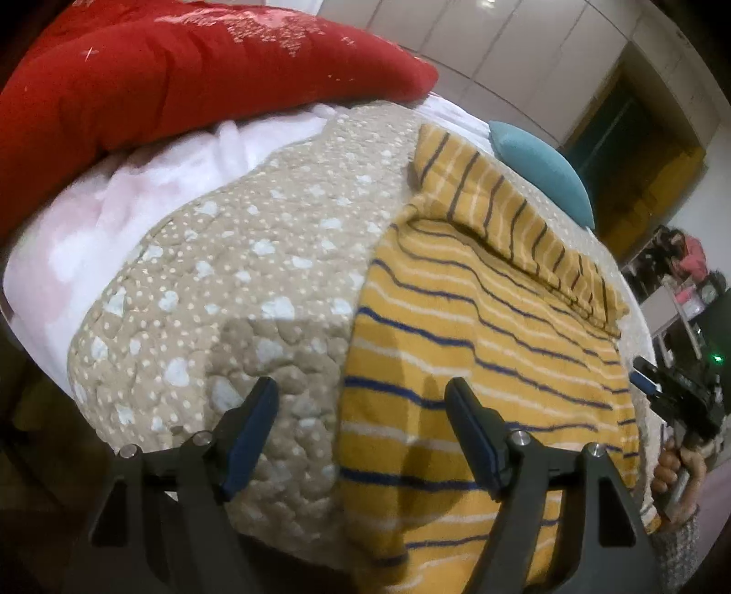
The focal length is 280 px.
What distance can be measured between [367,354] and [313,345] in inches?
1.13

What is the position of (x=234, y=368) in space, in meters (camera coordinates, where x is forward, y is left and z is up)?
(0.122, 0.061, -0.029)

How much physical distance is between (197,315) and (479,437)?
13.7 centimetres

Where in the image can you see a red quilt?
(182, 73)

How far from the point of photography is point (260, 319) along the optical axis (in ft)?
0.462

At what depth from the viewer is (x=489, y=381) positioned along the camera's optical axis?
16.7 centimetres

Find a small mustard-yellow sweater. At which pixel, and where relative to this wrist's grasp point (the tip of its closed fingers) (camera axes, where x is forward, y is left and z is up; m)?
(480, 347), offset (0.051, -0.082, 0.007)

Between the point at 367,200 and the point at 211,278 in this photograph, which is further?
the point at 367,200

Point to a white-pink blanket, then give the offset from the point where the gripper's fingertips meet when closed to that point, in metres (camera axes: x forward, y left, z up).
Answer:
(136,192), offset (0.031, 0.185, 0.129)

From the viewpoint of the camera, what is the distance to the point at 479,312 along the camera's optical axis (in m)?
0.203

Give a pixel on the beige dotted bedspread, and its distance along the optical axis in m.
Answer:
(256, 255), 0.166 m

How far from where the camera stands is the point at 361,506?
10.2cm

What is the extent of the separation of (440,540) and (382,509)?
0.047 meters

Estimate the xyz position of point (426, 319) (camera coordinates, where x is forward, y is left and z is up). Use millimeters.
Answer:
(171, -40, -7)

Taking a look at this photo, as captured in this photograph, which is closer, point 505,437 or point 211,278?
point 505,437

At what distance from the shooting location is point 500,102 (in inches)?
57.29

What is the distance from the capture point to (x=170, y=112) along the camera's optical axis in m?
0.170

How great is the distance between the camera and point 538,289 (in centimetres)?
27.6

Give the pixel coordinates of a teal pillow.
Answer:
(543,168)

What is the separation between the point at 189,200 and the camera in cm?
18.3

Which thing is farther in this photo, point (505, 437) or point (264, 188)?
point (264, 188)

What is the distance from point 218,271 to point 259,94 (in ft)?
0.852
